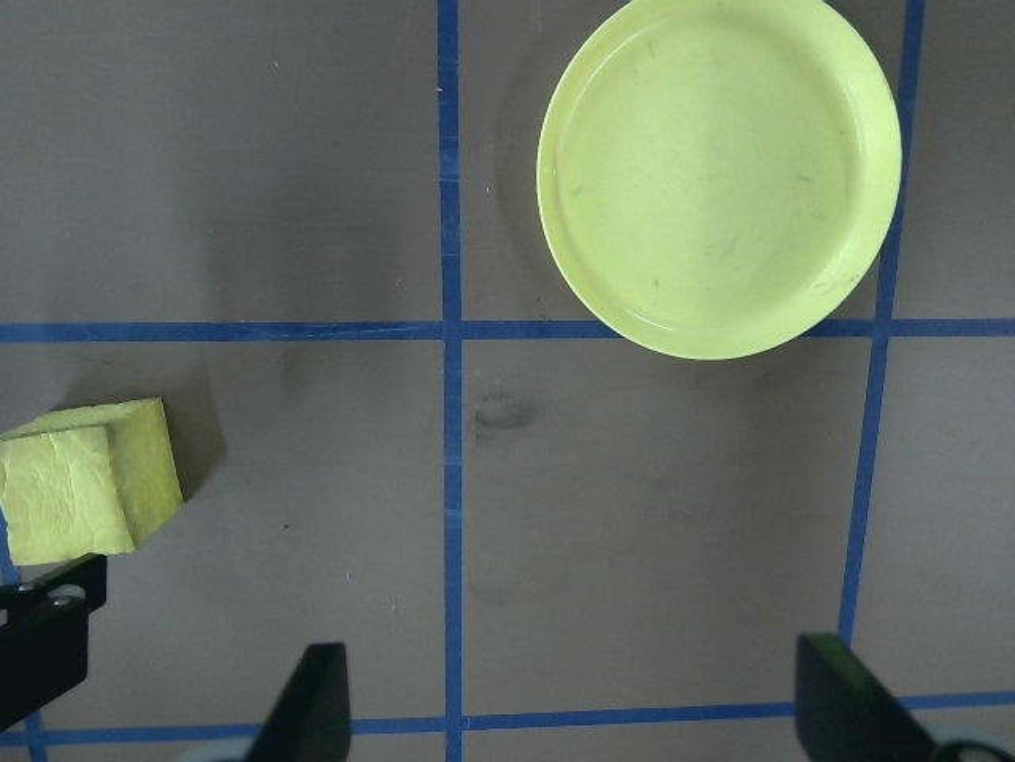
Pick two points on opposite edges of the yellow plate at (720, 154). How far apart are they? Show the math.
Physical size ≈ 18.6 cm
Edge pixels: (538, 179), (898, 179)
Apparent size = 898 − 538 = 360 px
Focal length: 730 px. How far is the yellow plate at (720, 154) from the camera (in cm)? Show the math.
Distance from the camera = focal length × physical size ÷ apparent size = 730 × 18.6 ÷ 360 = 37.7 cm
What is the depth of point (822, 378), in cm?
41.5
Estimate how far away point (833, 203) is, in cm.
39.1
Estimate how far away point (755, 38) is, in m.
0.37
